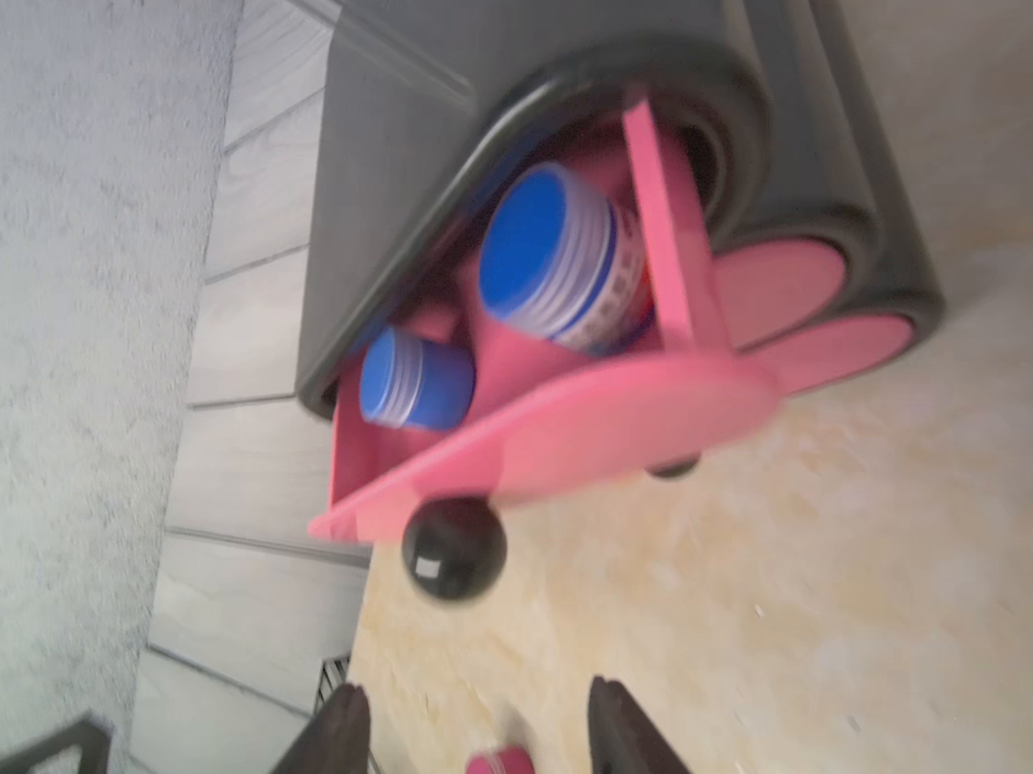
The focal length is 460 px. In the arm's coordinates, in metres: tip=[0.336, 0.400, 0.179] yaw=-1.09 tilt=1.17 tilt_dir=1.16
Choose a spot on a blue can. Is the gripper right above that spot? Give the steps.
Blue can: at (417, 374)
Spot straight below the gripper: (827, 649)
Offset right in the image ≈ -0.034 m
Offset up in the image ≈ 0.079 m
Image right, in the arm's axes = (cos(yaw), sin(yaw)) = (cos(-1.09), sin(-1.09)) = (0.462, -0.887)
Image up, in the arm's axes = (-sin(yaw), cos(yaw)) = (0.887, 0.462)
Move = offset right × image right + offset up × image up = -0.034 × (0.462, -0.887) + 0.079 × (0.887, 0.462) = (0.054, 0.067) m
Goal = tip + move = (0.336, 0.400) + (0.054, 0.067) = (0.390, 0.467) m
Distance to move = √(0.054² + 0.067²) = 0.086 m
Lined up (within 0.02 m)? 0.086 ≥ 0.02, so no
